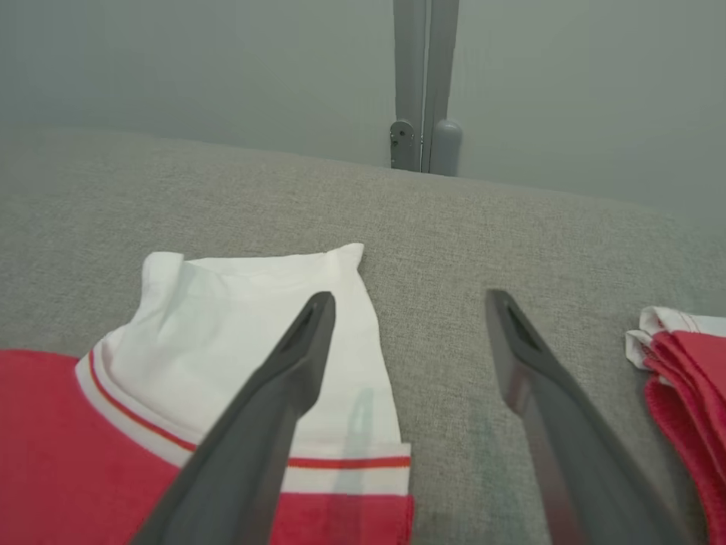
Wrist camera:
From the viewpoint of this photo, point (631, 125) is 44cm away.
From the viewpoint of this photo, point (494, 225) is 25cm away.
From the viewpoint of this photo, point (18, 512) is 15cm away.
From the viewpoint of this photo, point (568, 287) is 21cm away.
From the viewpoint of this photo, point (25, 148) is 32cm away.
From the viewpoint of this photo, point (541, 154) is 51cm away.
Point (153, 239) has a depth from the camera of 24cm.
Point (18, 512) and point (568, 287) are 28cm apart.
